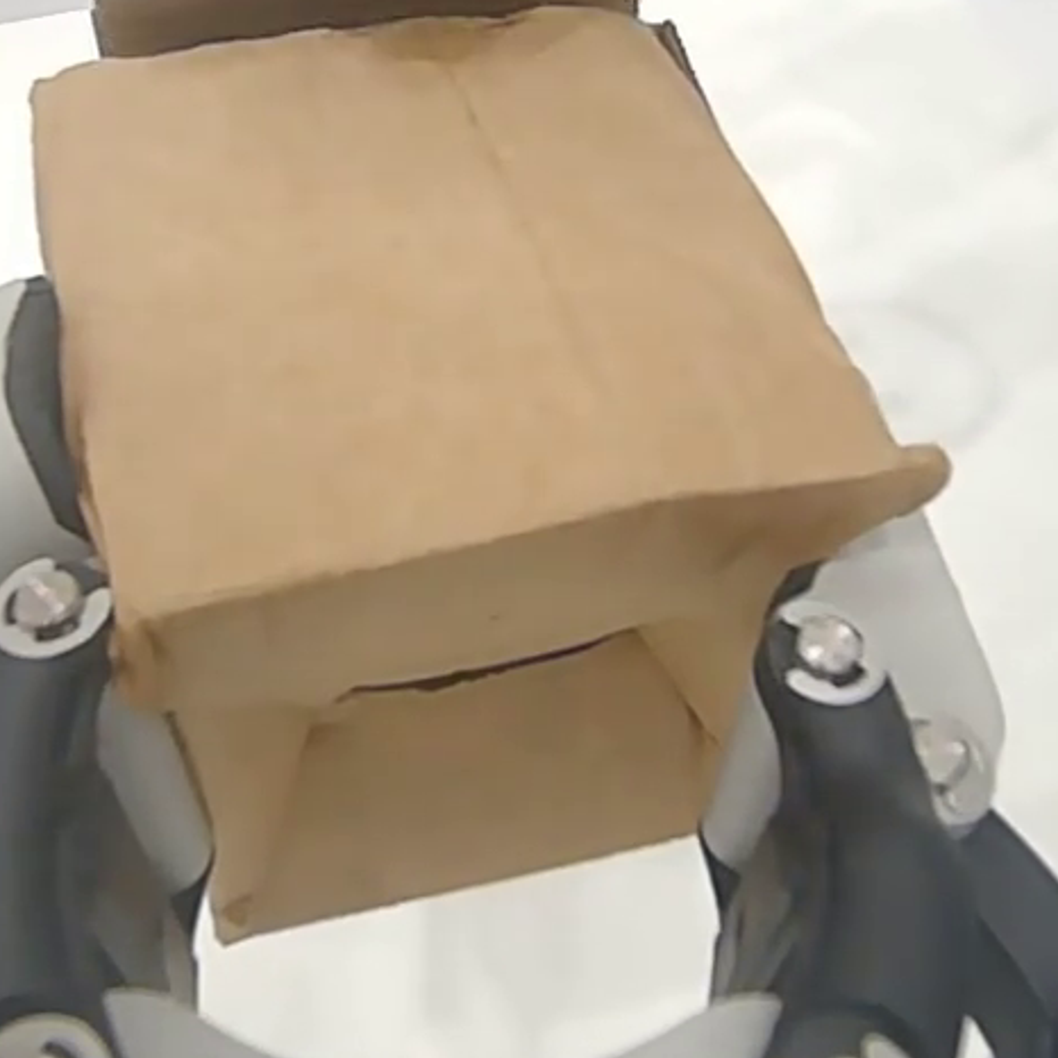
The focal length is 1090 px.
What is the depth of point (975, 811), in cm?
8.4
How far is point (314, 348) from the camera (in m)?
0.10
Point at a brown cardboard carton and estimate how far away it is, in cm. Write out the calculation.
Location: (459, 398)
Opposite edges: (81, 481), (829, 331)
Span in the image = √((829 − 81)² + (481 − 331)²) = 763 px
Actual span ≈ 6.8 cm
Distance from the camera = focal length × actual span / span in the image = 1090 × 6.8 / 763 = 9.7 cm
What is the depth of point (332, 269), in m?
0.10
